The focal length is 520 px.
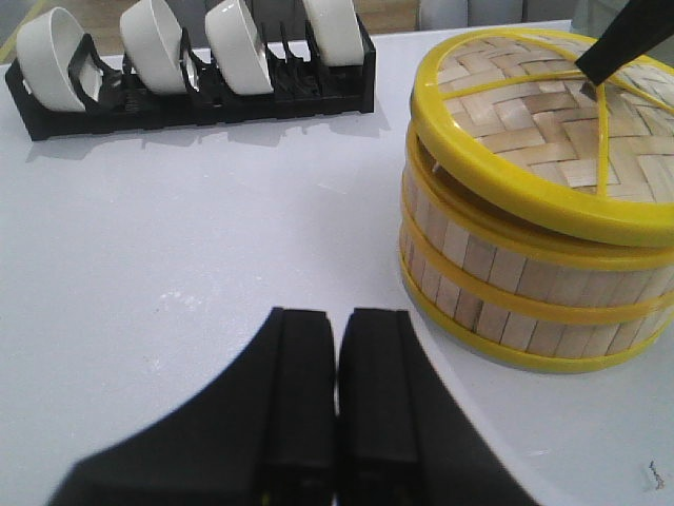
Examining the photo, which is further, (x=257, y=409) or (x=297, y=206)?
(x=297, y=206)

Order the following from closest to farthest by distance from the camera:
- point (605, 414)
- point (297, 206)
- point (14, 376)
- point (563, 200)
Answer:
point (563, 200), point (605, 414), point (14, 376), point (297, 206)

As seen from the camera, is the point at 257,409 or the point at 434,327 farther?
the point at 434,327

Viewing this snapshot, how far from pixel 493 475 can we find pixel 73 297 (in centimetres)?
43.1

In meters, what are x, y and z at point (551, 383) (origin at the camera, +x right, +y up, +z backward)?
(0.150, -0.108, -0.365)

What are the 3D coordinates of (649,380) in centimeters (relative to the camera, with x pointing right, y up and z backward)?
(21.9, -10.6, -36.6)

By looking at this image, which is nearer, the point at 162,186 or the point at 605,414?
the point at 605,414

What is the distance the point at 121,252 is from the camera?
466mm

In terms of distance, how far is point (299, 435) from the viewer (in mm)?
74

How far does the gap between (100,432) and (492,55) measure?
1.228 ft

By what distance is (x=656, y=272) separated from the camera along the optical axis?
29.7 centimetres

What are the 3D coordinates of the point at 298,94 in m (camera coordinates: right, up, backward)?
(-0.048, 0.165, -0.632)

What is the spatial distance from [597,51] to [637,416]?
0.239 metres

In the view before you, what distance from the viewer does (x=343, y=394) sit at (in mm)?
90

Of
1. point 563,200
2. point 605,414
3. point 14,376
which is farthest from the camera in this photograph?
point 14,376

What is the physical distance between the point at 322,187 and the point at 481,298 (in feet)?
0.779

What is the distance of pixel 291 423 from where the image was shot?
2.99 inches

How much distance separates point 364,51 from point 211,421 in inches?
22.79

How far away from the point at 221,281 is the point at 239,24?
0.959 feet

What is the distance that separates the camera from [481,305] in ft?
1.156

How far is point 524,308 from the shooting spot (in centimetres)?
32.9

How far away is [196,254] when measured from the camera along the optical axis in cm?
46.4

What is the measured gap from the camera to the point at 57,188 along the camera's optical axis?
536 mm
